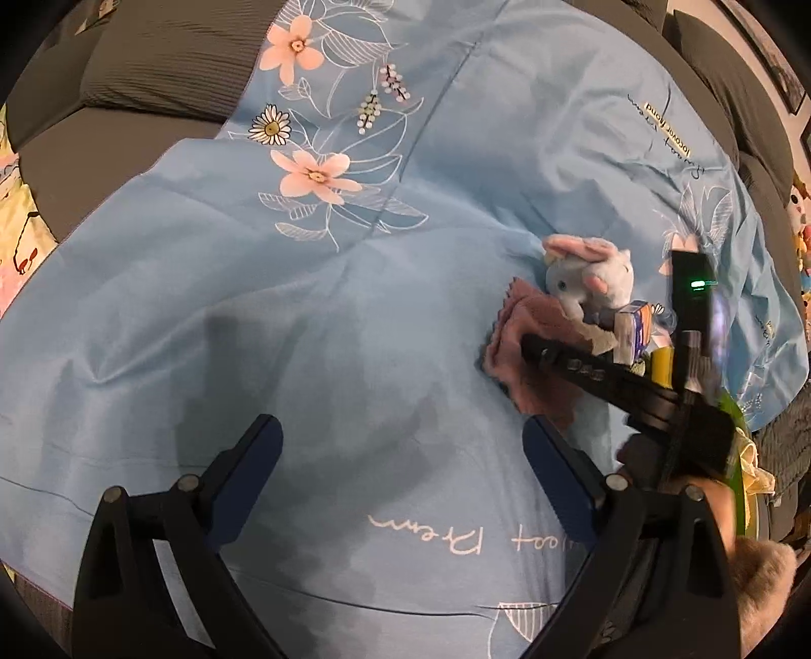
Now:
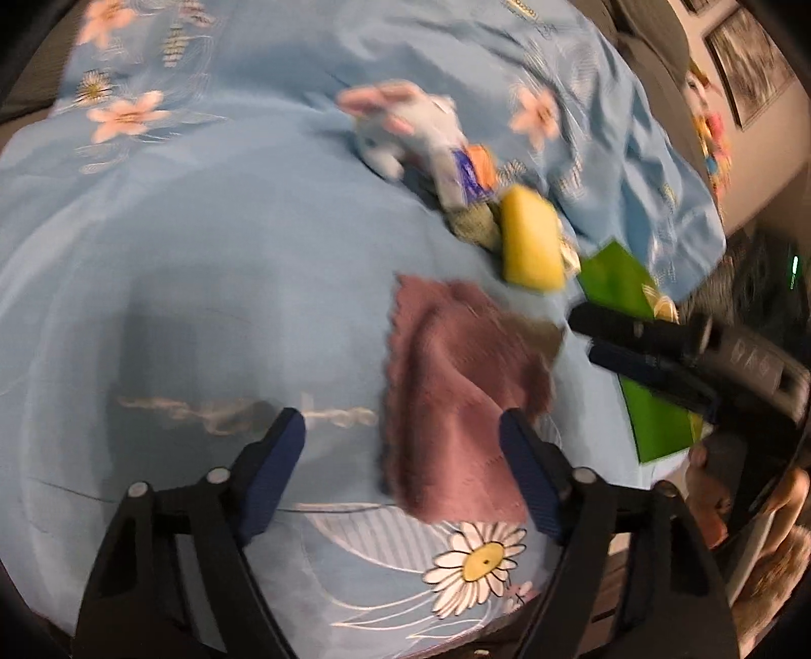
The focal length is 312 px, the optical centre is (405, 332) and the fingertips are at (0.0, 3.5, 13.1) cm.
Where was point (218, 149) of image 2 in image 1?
[436, 262]
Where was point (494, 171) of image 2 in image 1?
[651, 325]
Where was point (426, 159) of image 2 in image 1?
[607, 313]
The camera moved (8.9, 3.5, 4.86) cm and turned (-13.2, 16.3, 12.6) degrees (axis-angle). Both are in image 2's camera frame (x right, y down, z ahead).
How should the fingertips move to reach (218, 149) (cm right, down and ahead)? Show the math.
Match in image 1: (436, 262)
Lens distortion: too large to triangulate
Depth ≈ 18.9 cm
Right of the camera ≈ -15.4 cm
Down from the camera ≈ -15.0 cm
From the fingertips = (right, down, depth) − fingertips = (-15.4, -15.0, 18.9) − (0.0, 3.5, 13.1) = (-15.4, -18.5, 5.8) cm
Between the fingers? no
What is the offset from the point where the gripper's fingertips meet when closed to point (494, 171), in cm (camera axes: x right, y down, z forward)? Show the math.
Match in image 1: (651, 325)
Lens distortion: too large to triangulate
Depth ≈ 27.3 cm
Right of the camera ≈ 8.9 cm
Down from the camera ≈ -16.2 cm
From the fingertips = (right, down, depth) − fingertips = (8.9, -16.2, 27.3) − (0.0, 3.5, 13.1) = (8.9, -19.7, 14.2) cm
Between the fingers? no
